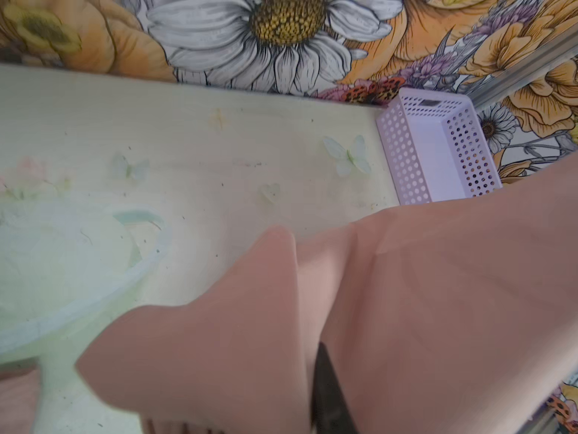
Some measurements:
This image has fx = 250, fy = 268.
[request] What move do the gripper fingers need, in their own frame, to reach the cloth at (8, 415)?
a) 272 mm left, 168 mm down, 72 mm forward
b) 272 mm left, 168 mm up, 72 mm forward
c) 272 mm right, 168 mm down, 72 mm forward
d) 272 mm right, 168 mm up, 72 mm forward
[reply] a)
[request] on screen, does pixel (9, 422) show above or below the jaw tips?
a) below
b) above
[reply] a)
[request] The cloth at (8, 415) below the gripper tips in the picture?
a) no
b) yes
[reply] b)
